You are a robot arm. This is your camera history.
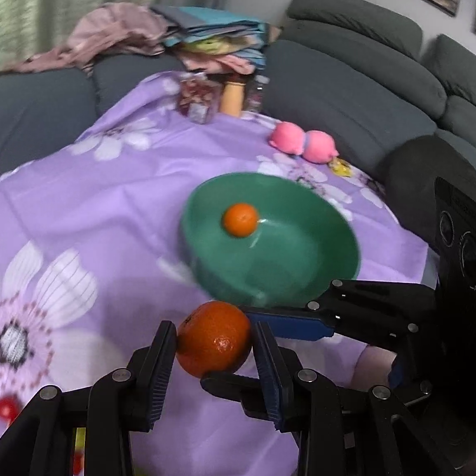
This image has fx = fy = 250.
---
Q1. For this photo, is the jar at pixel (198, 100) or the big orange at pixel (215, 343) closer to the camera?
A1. big orange

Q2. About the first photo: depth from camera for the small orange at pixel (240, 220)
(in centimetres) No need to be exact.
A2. 33

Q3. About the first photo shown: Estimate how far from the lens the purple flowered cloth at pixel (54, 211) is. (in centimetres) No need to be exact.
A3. 32

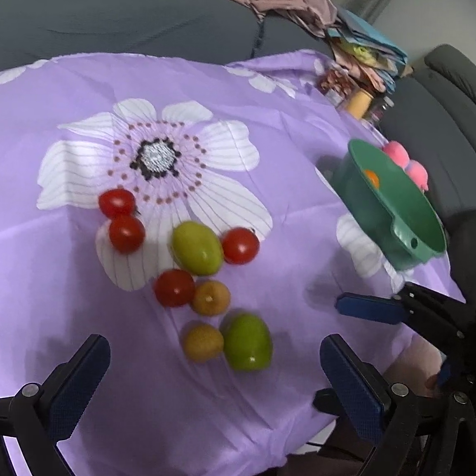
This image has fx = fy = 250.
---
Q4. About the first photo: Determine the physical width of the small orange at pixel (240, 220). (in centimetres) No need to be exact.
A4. 5

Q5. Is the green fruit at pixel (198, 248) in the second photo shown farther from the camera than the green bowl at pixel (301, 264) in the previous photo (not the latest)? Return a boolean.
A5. false

